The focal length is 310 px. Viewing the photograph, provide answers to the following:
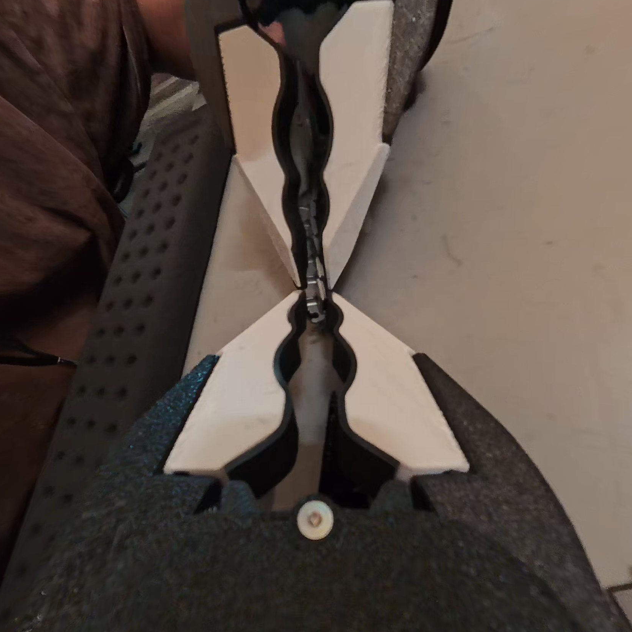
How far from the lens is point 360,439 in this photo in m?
0.07

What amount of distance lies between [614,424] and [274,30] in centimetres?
19.8

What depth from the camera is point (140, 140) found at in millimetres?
388

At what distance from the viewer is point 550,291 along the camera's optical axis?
0.12m

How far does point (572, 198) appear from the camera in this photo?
0.13 metres

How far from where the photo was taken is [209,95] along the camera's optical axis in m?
0.13

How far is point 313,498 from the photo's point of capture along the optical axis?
12.7 centimetres

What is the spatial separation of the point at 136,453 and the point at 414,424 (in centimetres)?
6.2

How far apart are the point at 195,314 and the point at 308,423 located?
12.1cm

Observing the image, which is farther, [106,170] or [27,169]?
[106,170]

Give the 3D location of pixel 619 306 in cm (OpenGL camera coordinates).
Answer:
(11.1, 0.3, -11.1)

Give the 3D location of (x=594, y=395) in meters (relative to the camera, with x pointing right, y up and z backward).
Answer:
(0.097, -0.028, -0.105)

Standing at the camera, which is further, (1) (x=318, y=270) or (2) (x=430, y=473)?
(1) (x=318, y=270)

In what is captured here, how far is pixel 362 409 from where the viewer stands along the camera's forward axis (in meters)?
0.07

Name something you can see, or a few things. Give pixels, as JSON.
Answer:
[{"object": "chain", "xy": [315, 298]}]

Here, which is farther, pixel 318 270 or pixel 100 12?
pixel 100 12

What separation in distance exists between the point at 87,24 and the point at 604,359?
0.46 m

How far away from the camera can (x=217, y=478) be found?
0.06 metres
